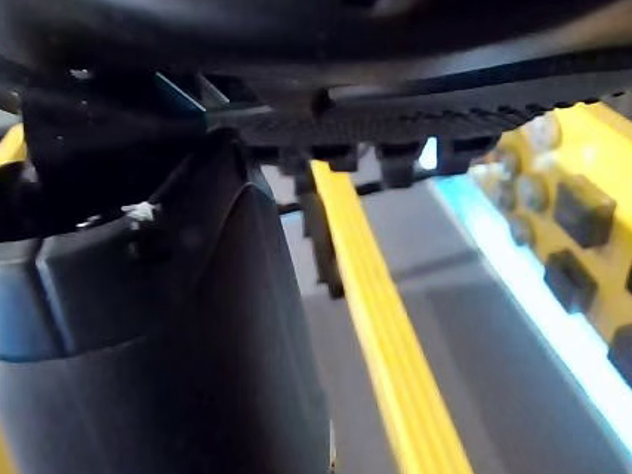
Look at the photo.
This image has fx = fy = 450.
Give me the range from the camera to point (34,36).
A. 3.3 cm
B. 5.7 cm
B.
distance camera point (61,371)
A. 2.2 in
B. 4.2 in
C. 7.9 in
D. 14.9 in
A.
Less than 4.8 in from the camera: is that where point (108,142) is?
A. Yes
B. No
A.
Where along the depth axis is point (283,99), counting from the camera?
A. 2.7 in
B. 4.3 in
A.
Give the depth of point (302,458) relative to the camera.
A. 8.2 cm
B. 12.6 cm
A.
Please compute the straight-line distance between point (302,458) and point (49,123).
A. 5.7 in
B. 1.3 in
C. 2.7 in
C.
